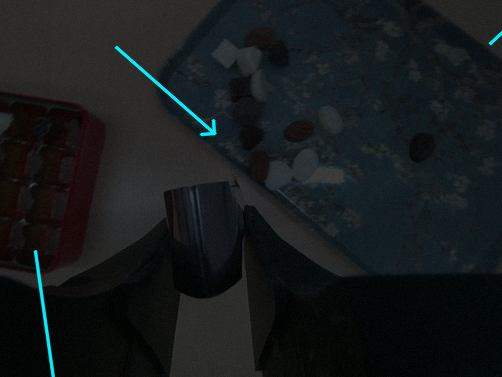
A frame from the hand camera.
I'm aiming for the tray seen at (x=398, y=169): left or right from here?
right

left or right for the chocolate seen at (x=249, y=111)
right

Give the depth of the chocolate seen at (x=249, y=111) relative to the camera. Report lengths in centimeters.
39.1cm

